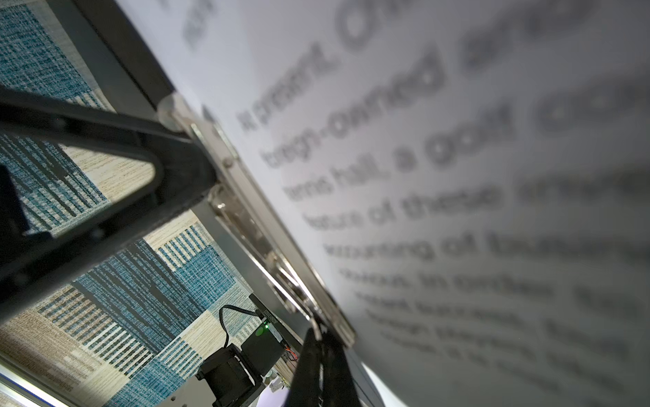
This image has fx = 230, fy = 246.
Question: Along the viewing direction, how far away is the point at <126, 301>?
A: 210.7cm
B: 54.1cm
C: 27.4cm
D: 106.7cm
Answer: B

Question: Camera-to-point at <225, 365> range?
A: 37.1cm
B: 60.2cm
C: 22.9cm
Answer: A

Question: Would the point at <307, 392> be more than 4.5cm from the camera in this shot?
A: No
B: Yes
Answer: B

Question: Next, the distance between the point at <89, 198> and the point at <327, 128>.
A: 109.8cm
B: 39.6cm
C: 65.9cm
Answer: C

